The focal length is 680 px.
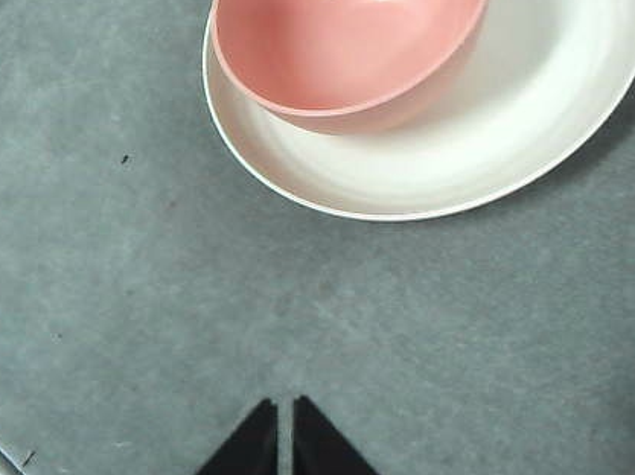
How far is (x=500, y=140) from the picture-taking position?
1.011ft

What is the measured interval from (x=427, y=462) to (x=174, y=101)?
0.741 ft

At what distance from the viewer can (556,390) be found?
0.883 feet

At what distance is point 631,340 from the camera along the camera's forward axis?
26.9 centimetres

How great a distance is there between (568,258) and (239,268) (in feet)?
0.475

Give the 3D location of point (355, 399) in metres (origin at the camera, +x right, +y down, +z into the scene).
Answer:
(0.016, 0.069, 0.289)

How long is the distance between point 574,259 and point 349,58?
14.1 cm

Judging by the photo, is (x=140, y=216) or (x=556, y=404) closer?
(x=556, y=404)

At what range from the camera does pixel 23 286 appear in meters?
0.357

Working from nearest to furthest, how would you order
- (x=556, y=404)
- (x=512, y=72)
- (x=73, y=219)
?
(x=556, y=404)
(x=512, y=72)
(x=73, y=219)

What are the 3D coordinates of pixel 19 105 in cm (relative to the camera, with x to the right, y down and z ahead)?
(-17.7, -7.8, 40.3)

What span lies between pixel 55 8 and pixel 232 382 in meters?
0.267

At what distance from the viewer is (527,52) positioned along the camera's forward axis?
320mm

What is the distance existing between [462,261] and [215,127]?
0.482ft

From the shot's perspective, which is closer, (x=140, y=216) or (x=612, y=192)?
(x=612, y=192)

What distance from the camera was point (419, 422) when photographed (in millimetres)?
279

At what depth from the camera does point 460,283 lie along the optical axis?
29.4 centimetres

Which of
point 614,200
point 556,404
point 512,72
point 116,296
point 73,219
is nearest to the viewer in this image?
point 556,404

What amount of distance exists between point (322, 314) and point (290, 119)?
87mm

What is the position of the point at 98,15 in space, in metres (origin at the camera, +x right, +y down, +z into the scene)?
(-0.131, -0.132, 0.409)

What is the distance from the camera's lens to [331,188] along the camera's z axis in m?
0.316

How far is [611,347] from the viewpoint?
269 millimetres

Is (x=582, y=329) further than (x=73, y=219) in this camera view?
No
